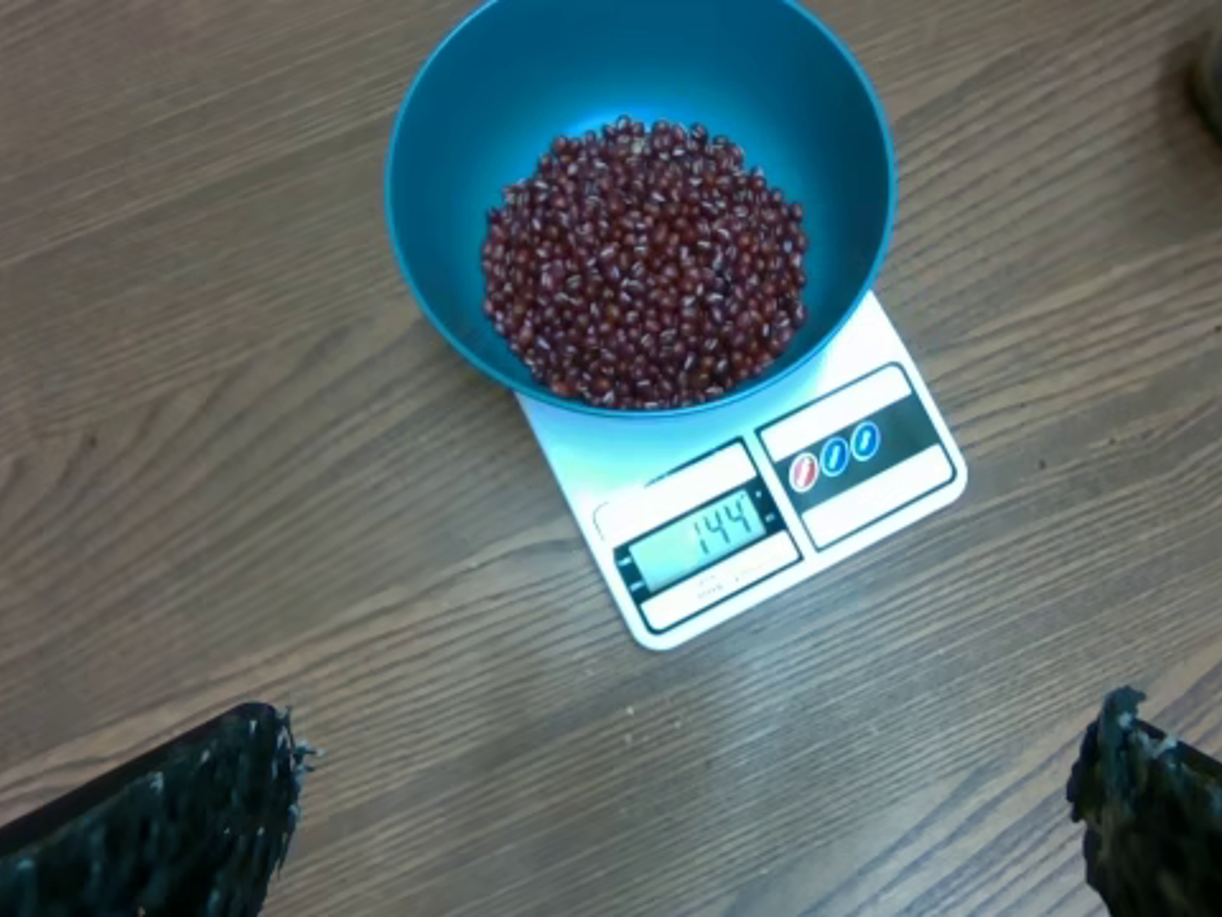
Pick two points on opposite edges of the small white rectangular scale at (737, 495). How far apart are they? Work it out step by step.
Actual size ≈ 15.3 cm
Edges: (580, 531), (912, 364)
Apparent size = √((912 − 580)² + (531 − 364)²) = 372 px
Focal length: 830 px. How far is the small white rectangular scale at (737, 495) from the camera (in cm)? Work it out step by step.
Distance = focal length × actual size ÷ apparent size = 830 × 15.3 ÷ 372 = 34.1 cm
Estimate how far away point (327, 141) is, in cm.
38.8
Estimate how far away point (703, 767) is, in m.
0.328
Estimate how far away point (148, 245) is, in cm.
37.4
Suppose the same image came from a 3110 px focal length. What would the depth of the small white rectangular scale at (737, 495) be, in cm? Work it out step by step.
Distance = focal length × actual size ÷ apparent size = 3110 × 15.3 ÷ 372 = 127.9 cm
